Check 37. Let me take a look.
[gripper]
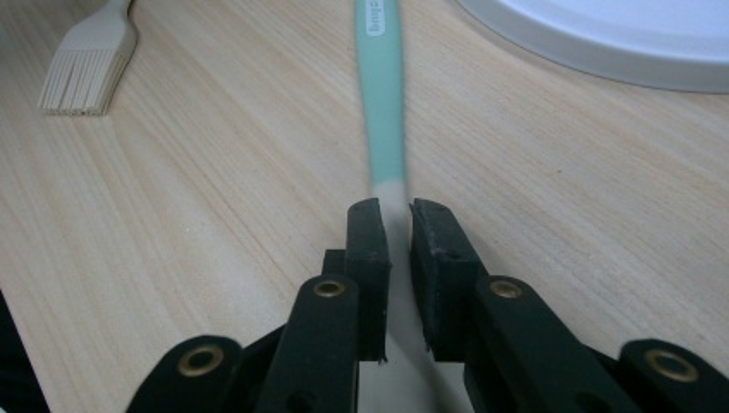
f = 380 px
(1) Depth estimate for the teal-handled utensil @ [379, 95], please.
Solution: The range from the camera to the teal-handled utensil @ [379, 95] is 13.3 cm.
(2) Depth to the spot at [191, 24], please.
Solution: The spot at [191, 24] appears at a camera distance of 16.8 cm.
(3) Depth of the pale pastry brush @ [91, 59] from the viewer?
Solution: Along the camera's viewing axis, the pale pastry brush @ [91, 59] is 16.0 cm out.
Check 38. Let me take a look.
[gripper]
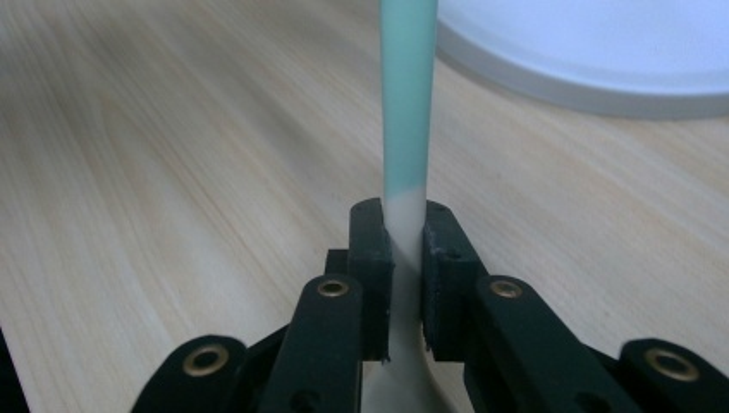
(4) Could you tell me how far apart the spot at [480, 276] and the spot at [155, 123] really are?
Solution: Going straight from the spot at [480, 276] to the spot at [155, 123] covers 15.1 cm.
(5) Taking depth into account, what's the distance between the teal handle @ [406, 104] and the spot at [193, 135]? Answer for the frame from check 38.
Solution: A string stretched from the teal handle @ [406, 104] to the spot at [193, 135] would measure 12.2 cm.
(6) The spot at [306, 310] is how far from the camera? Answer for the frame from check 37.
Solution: The camera's distance to the spot at [306, 310] comes out to 6.3 cm.
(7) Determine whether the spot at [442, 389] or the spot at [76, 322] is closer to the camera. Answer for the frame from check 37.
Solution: Weighing the spot at [442, 389] against the spot at [76, 322] for camera distance, the nearer is the spot at [442, 389].
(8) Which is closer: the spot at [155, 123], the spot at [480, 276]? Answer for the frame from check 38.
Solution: Comparing the spot at [155, 123] and the spot at [480, 276], the smaller distance from the camera belongs to the spot at [480, 276].
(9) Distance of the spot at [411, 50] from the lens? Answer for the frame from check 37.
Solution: The range from the camera to the spot at [411, 50] is 14.3 cm.
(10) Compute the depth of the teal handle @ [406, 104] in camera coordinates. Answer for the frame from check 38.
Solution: The teal handle @ [406, 104] appears at a camera distance of 6.2 cm.
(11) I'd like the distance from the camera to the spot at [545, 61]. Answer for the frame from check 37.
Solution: The distance from the camera to the spot at [545, 61] is 13.3 cm.
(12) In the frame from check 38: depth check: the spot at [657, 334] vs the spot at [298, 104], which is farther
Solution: Of the spot at [657, 334] and the spot at [298, 104], the camera is farther from the spot at [298, 104].
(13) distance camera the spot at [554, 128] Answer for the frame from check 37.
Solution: Measured from the camera, the spot at [554, 128] is 12.3 cm away.
